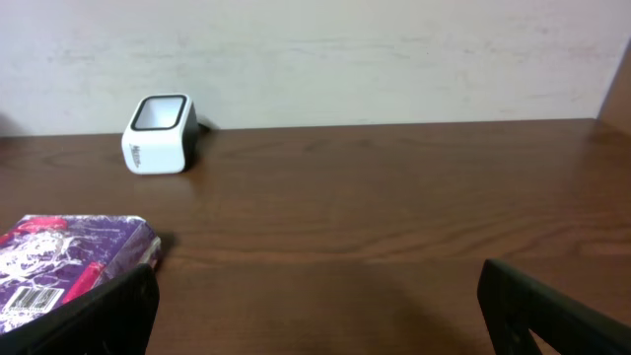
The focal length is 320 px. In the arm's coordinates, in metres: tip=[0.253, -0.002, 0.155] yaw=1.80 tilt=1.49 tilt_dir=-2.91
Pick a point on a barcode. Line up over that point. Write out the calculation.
Barcode: at (32, 300)
Where the gripper would land: below the picture
Offset right in the picture ~ -0.204 m
Offset up in the picture ~ 0.086 m
Picture right, in the arm's axes = (cos(yaw), sin(yaw)) = (cos(1.80), sin(1.80)) = (-0.227, 0.974)
Picture up, in the arm's axes = (-sin(yaw), cos(yaw)) = (-0.974, -0.227)
Move = offset right * picture right + offset up * picture up = -0.204 * (-0.227, 0.974) + 0.086 * (-0.974, -0.227) = (-0.037, -0.218) m
Target = tip + move = (0.253, -0.002) + (-0.037, -0.218) = (0.216, -0.220) m
Length of the move = sqrt((-0.037)**2 + (-0.218)**2) = 0.221 m
Already lined up (within 0.02 m)? 0.221 >= 0.02, so no
